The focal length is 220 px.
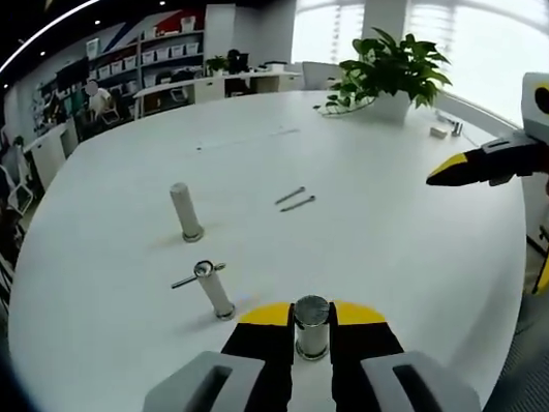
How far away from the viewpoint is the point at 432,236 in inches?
8.90

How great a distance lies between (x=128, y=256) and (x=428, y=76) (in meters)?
0.867

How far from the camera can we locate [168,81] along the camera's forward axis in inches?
158.56

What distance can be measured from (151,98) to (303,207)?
16.872ft

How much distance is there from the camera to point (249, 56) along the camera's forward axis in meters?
4.533

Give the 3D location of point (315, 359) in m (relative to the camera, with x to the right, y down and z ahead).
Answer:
(0.026, 0.115, 0.132)

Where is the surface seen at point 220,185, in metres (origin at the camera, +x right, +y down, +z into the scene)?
(-0.082, -0.030, 0.322)

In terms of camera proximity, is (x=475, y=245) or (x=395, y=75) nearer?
(x=475, y=245)

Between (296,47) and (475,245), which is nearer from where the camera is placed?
(475,245)

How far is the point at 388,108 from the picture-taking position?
0.649 meters

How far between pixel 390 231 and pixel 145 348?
0.290 m

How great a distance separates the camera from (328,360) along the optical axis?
131 millimetres

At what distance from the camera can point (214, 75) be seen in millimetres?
2781

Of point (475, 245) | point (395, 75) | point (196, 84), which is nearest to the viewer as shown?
point (475, 245)

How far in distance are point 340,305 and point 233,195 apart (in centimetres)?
23.3

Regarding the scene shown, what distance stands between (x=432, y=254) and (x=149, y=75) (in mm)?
5581

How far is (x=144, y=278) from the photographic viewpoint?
0.190 metres

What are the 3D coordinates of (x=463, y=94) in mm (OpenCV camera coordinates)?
(1825, -1143, 1342)

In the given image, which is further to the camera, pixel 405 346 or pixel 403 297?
pixel 403 297

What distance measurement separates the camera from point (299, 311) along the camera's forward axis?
0.356 ft

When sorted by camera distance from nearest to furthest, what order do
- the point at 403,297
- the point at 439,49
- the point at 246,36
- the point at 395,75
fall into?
the point at 403,297 → the point at 395,75 → the point at 439,49 → the point at 246,36

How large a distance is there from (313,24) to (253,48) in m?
2.149

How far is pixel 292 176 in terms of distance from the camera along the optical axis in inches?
13.42
